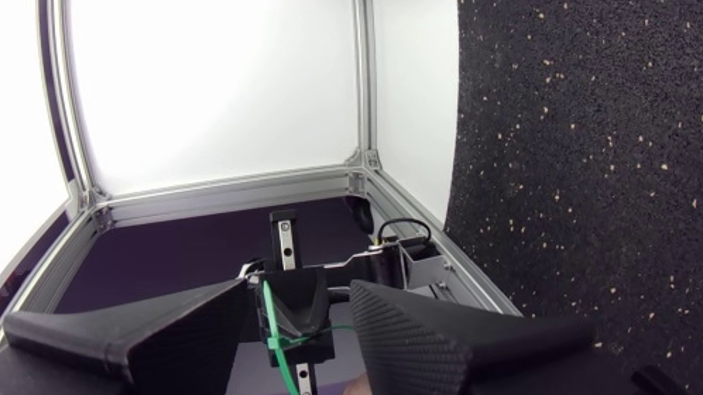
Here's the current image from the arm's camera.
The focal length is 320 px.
Input: Depth-wise, how much farther is the point at (349, 6) than the point at (500, 267)?
A. 50.1 in
B. 18.6 in
C. 30.6 in
D. 11.4 in
Output: D
Input: What's farther from the viewpoint: the point at (346, 371) or the point at (250, 4)?
A. the point at (250, 4)
B. the point at (346, 371)
Output: B
Input: How far does the point at (27, 203) lie from the point of view of this shot?
A. 25.2 in
B. 9.9 in
C. 15.8 in
Output: C
Input: depth check: the point at (541, 7) beyond the point at (33, 239)?
A. No
B. Yes
Output: A
Input: Checking: how far is the point at (541, 7) from the point at (349, 6)?
A. 21.7 in
B. 5.6 in
C. 11.1 in
Output: A
Input: How far is the point at (500, 267) from the point at (27, 203)?
A. 52.8 in
B. 33.9 in
C. 21.7 in
Output: B
Input: Estimate the true distance between the point at (250, 4) and the point at (346, 371).
A. 61.0 in
B. 33.7 in
C. 110.5 in
D. 200.2 in
Output: A
